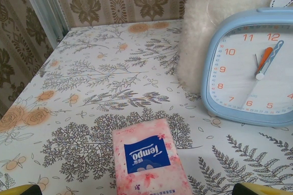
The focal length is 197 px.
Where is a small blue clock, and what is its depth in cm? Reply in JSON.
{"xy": [252, 70], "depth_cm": 16.3}
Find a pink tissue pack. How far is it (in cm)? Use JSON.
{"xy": [149, 169], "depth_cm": 14.6}
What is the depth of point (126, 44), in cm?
33.0
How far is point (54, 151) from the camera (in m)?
0.206
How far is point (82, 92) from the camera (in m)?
0.264
